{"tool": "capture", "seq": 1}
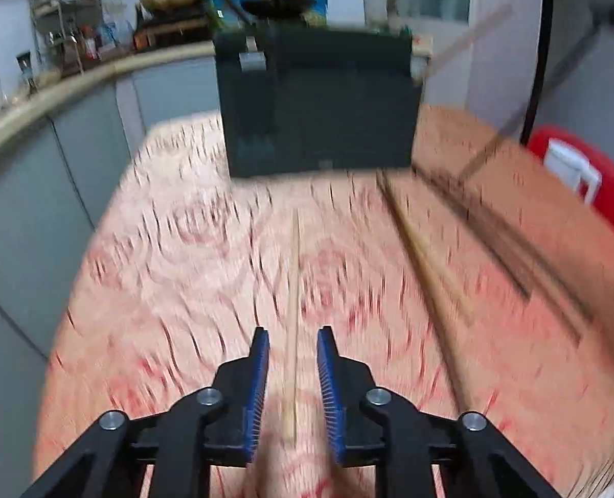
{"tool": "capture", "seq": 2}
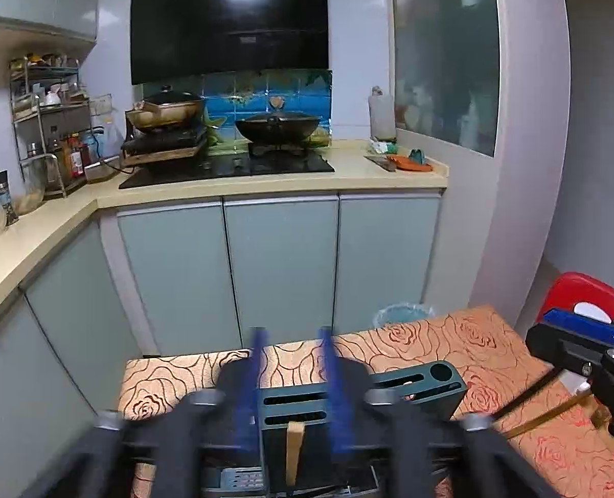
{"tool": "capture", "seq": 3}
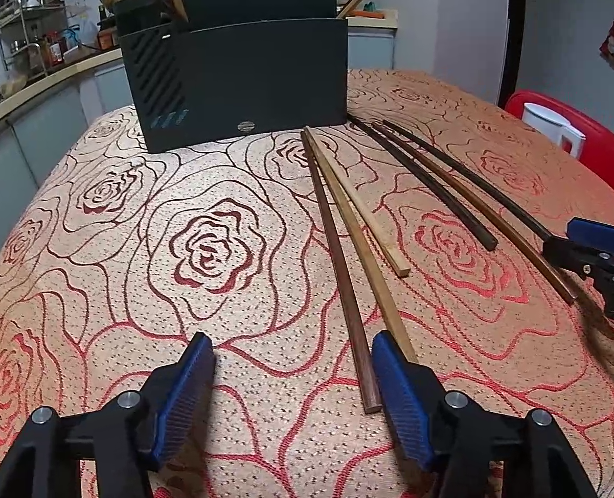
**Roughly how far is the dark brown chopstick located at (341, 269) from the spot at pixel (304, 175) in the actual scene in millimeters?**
100 mm

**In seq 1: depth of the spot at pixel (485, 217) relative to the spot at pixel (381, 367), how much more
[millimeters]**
120 mm

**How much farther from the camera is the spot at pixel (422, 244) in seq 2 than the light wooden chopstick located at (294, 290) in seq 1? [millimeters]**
901 mm

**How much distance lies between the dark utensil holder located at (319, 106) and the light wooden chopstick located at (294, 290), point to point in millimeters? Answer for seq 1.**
181 mm

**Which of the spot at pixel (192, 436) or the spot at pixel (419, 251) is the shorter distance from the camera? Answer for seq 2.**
the spot at pixel (192, 436)

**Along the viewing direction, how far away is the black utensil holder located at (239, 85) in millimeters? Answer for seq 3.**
257 mm

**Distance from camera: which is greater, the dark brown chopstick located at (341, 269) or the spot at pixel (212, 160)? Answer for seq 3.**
the spot at pixel (212, 160)

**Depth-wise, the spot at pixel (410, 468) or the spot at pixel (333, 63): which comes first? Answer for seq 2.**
the spot at pixel (410, 468)

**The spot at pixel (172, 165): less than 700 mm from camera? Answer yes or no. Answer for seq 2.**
no

